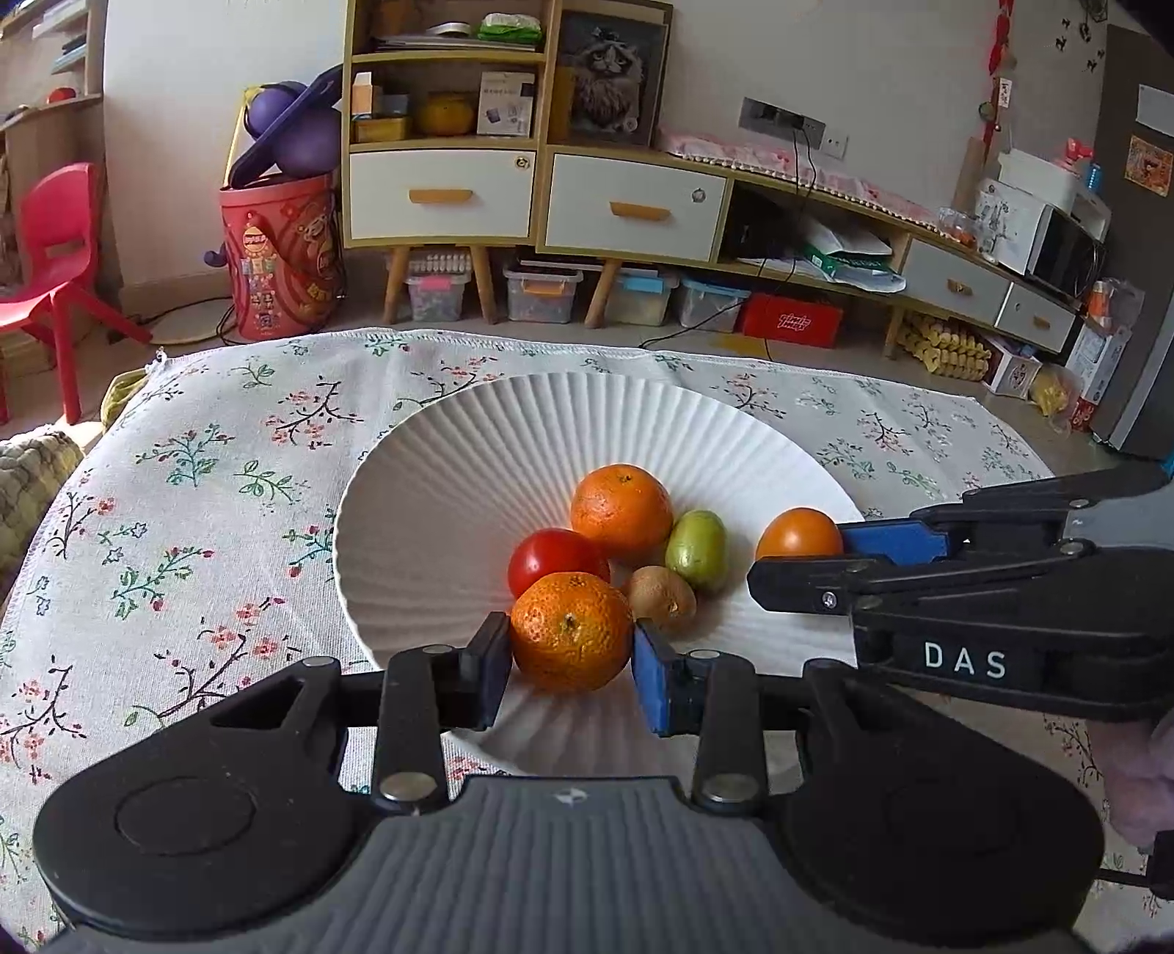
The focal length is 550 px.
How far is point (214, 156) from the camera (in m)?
0.924
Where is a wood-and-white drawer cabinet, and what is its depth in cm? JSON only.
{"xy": [514, 184], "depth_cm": 92.3}
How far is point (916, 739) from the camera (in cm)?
6.2
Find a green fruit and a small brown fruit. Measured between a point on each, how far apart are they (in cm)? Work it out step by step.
Green fruit: pixel (695, 550), depth ≈ 20.7 cm
Small brown fruit: pixel (661, 594), depth ≈ 19.2 cm
Gap across the image ≈ 2.1 cm
Depth gap = 20.7 - 19.2 = 1.5 cm
Total distance = √(gap across the image² + depth gap²) = √(2.1² + 1.5²) = 2.6 cm
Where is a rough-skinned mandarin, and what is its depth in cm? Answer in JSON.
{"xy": [571, 632], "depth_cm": 14.1}
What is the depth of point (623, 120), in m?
1.047
